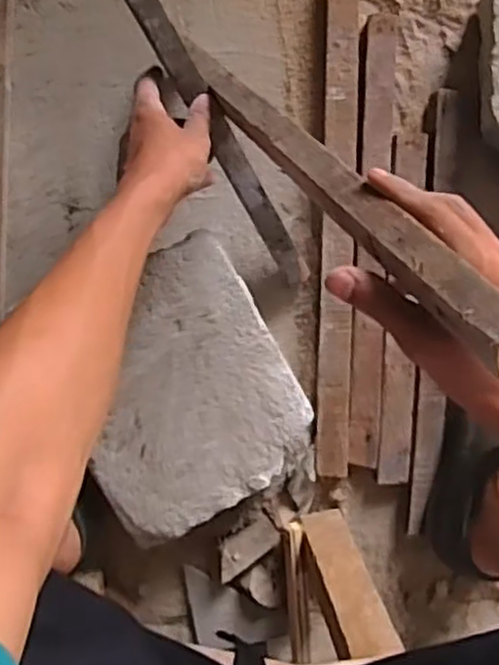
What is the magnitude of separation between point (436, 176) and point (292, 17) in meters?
0.216

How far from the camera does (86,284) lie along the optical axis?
39.1 cm

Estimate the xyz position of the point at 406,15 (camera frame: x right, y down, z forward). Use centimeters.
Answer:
(16.0, -32.2, 68.0)

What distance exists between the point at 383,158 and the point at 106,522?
0.444 meters

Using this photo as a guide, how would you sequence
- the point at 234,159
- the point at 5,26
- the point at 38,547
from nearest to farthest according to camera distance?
the point at 38,547
the point at 234,159
the point at 5,26

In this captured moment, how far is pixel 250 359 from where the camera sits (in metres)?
0.642

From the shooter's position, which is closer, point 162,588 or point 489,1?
point 489,1

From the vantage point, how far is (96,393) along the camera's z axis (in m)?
0.365

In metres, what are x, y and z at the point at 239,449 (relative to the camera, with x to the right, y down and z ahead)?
(-0.009, 0.103, 0.647)

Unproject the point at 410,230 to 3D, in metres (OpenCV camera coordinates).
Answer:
(0.084, -0.054, 0.363)

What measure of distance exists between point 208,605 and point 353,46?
0.567 metres

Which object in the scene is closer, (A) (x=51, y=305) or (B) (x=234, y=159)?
(A) (x=51, y=305)

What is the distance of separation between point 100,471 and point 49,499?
33.0 cm

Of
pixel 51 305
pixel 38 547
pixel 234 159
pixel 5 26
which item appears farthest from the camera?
pixel 5 26

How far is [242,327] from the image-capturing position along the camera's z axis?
2.099 feet

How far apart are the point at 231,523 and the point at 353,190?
1.329 feet

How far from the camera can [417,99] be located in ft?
2.260

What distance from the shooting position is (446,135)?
66.9cm

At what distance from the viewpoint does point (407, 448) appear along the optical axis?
699 mm

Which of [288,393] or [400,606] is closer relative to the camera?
[288,393]

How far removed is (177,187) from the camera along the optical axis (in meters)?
0.488

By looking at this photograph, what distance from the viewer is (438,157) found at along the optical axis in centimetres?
67.1

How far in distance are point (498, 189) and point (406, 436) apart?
261 millimetres
